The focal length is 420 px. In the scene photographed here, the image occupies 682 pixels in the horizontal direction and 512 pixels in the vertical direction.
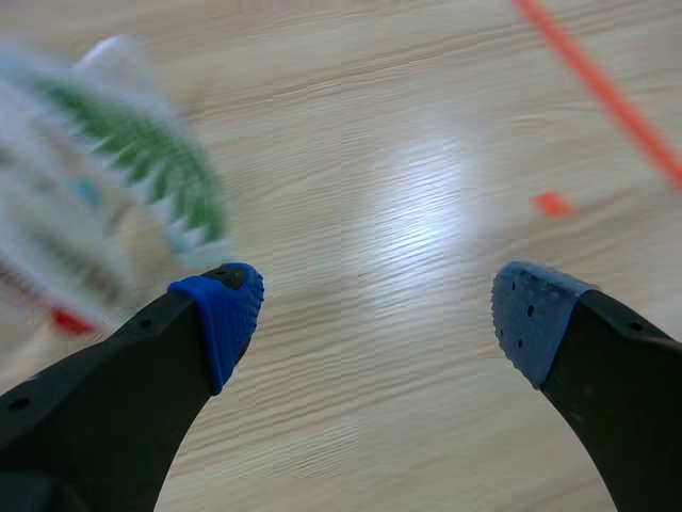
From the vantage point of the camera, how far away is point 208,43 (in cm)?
37.5

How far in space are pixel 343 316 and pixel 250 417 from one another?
0.257 ft

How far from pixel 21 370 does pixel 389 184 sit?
260 millimetres

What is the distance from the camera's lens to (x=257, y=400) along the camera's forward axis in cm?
23.6

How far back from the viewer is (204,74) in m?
0.357

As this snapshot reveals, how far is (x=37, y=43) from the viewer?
0.383 metres

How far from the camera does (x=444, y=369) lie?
242 mm

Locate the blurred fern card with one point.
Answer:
[118, 181]

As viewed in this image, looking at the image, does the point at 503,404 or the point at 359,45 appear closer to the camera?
the point at 503,404

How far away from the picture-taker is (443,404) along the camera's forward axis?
0.233 m

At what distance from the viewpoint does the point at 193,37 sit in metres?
0.379

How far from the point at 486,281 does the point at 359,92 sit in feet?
0.614

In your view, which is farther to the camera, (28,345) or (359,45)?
(359,45)

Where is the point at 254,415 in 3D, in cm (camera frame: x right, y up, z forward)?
(-5.0, -8.4, 23.3)

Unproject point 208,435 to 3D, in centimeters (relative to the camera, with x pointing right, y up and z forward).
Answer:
(-7.5, -9.4, 22.9)

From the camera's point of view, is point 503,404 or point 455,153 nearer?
point 503,404

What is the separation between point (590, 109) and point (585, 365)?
0.313 metres

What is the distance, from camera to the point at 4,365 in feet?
0.811
